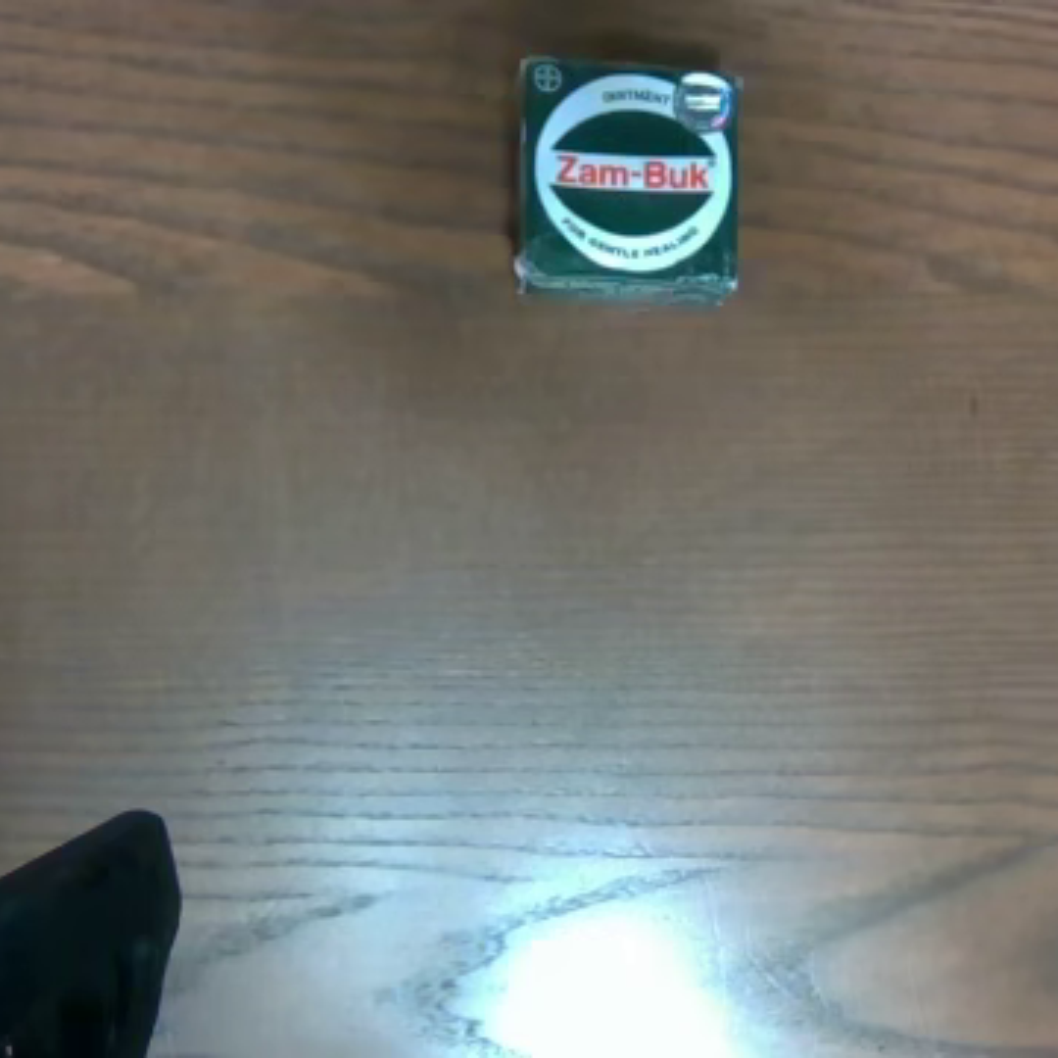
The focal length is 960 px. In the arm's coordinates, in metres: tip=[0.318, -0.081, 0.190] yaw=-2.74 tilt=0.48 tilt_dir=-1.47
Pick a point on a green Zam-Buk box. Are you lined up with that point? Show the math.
Green Zam-Buk box: pixel (630, 127)
Spot straight below the gripper: (530, 640)
Error right in the image ~ 0.025 m
Error up in the image ~ 0.148 m
Image right, in the arm's axes = (cos(yaw), sin(yaw)) = (cos(-2.74), sin(-2.74)) = (-0.920, -0.391)
Image up, in the arm's axes = (-sin(yaw), cos(yaw)) = (0.391, -0.920)
Move = error right * image right + error up * image up = 0.025 * (-0.920, -0.391) + 0.148 * (0.391, -0.920) = (0.035, -0.146) m
Goal = tip + move = (0.318, -0.081) + (0.035, -0.146) = (0.353, -0.227) m
Distance to move = sqrt(0.035**2 + (-0.146)**2) = 0.150 m
Lined up (within 0.02 m)? 0.150 >= 0.02, so no
